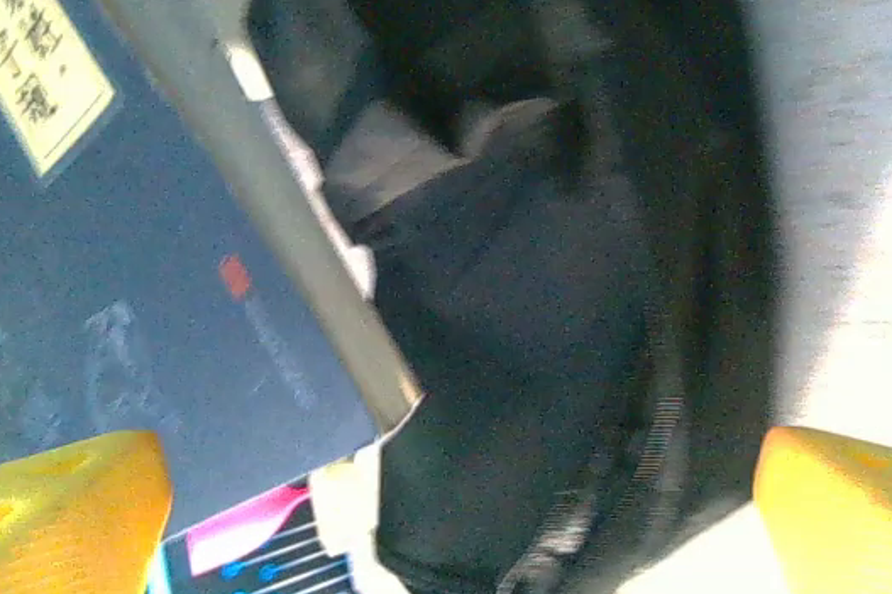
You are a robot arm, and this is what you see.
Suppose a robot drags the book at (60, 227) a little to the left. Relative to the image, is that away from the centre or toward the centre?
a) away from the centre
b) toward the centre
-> a
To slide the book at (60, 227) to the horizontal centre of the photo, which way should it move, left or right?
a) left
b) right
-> b
